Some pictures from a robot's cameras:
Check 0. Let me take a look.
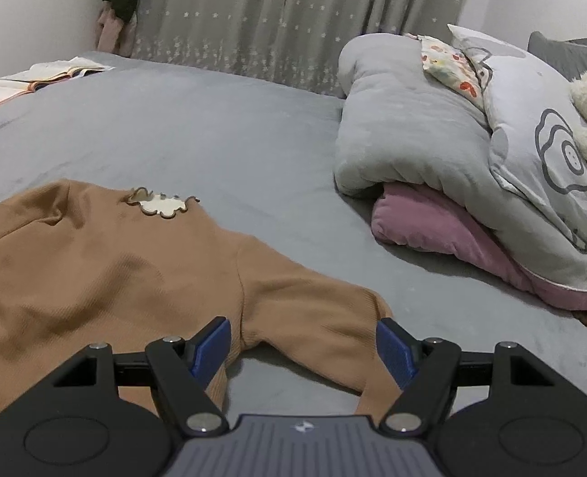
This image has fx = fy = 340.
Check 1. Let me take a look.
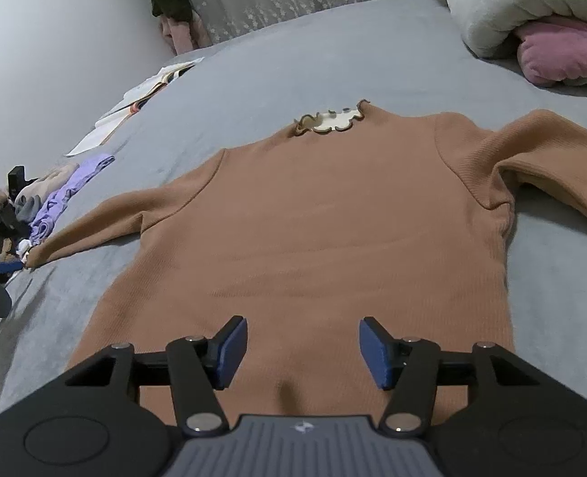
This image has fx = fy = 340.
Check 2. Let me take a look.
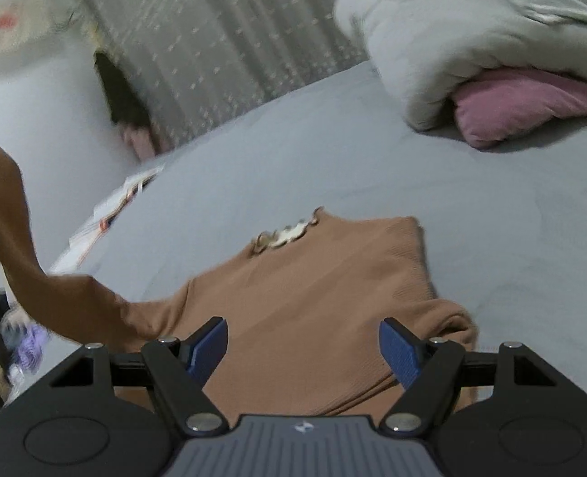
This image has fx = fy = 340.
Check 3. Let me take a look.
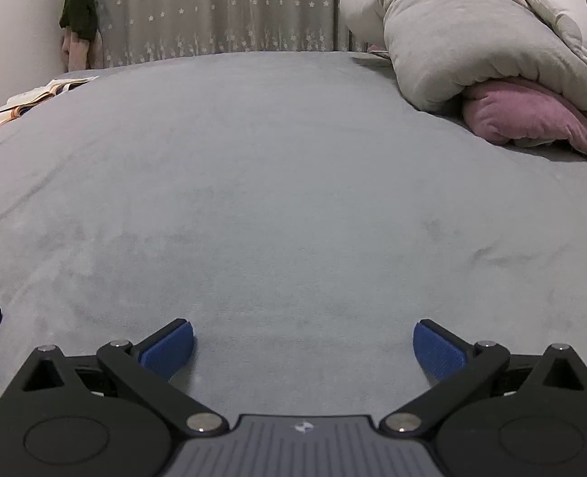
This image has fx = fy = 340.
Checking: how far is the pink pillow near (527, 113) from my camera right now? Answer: The distance from the camera to the pink pillow near (527, 113) comes out to 31.1 centimetres.
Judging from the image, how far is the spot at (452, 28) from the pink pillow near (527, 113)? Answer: The segment joining the spot at (452, 28) and the pink pillow near (527, 113) has a length of 14.1 centimetres.
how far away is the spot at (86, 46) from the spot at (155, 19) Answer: The distance separating the spot at (155, 19) and the spot at (86, 46) is roughly 51.2 centimetres.
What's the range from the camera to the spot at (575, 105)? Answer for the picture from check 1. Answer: Relative to the camera, the spot at (575, 105) sits at a depth of 26.4 centimetres.
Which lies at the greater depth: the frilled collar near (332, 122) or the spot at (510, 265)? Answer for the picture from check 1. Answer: For the frilled collar near (332, 122) versus the spot at (510, 265), the deeper object is the frilled collar near (332, 122).
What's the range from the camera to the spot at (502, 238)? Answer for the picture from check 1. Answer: In camera coordinates, the spot at (502, 238) has a depth of 19.3 centimetres.
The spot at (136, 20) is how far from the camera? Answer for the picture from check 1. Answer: The estimated depth of the spot at (136, 20) from the camera is 184.4 centimetres.
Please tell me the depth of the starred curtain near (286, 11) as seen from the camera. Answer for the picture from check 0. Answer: The range from the camera to the starred curtain near (286, 11) is 192.1 centimetres.
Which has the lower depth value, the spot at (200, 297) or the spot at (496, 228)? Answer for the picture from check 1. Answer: Between the spot at (200, 297) and the spot at (496, 228), the lens is nearest to the spot at (496, 228).
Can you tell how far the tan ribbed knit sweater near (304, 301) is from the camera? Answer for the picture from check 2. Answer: The tan ribbed knit sweater near (304, 301) lies at roughly 28.8 centimetres from the camera.
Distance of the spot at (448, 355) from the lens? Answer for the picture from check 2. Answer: Along the camera's viewing axis, the spot at (448, 355) is 8.3 centimetres out.
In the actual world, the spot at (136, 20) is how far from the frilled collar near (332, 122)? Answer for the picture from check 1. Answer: The spot at (136, 20) and the frilled collar near (332, 122) are 234.0 centimetres apart.
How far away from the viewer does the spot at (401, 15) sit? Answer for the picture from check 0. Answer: The spot at (401, 15) sits 192.6 centimetres from the camera.
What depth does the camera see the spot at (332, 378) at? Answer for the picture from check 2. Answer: From where the picture was taken, the spot at (332, 378) is about 21.2 centimetres away.
